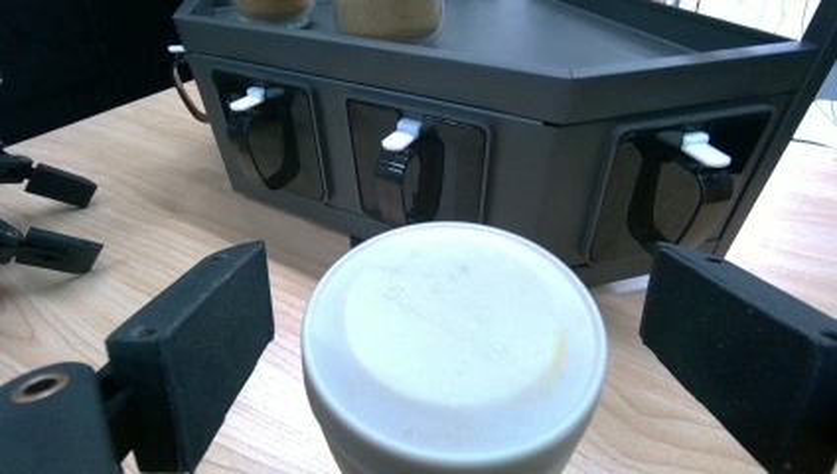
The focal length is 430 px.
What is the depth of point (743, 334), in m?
0.072
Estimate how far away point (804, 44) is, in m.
0.160
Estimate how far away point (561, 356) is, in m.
0.062
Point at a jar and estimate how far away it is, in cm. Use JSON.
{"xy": [455, 334], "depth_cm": 6.6}
